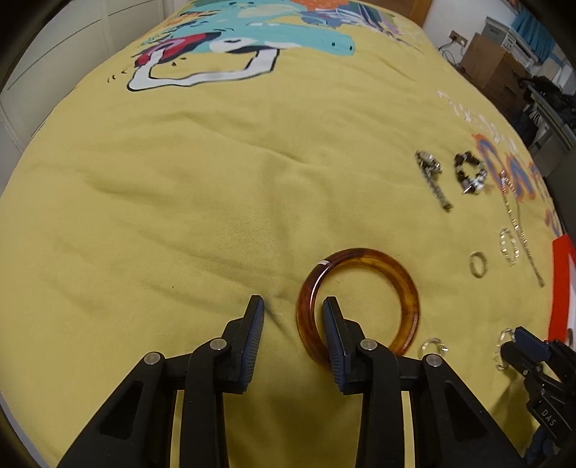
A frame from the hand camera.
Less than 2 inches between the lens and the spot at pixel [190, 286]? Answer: Nope.
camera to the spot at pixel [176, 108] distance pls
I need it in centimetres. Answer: The estimated depth of the spot at pixel [176, 108] from the camera is 16.7 centimetres.
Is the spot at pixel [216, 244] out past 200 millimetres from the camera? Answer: Nope.
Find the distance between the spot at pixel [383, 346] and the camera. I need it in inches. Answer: From the viewpoint of this photo, the spot at pixel [383, 346] is 3.0 inches away.
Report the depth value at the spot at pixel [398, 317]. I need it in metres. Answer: Seen from the camera, the spot at pixel [398, 317] lies at a depth of 0.118 metres.
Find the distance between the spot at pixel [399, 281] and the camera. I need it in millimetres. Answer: Looking through the camera, the spot at pixel [399, 281] is about 124 millimetres away.
